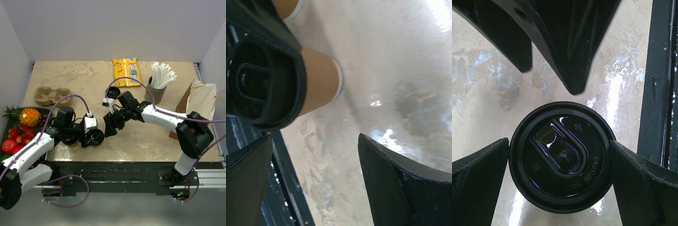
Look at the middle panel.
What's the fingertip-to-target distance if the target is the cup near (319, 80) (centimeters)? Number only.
5.3

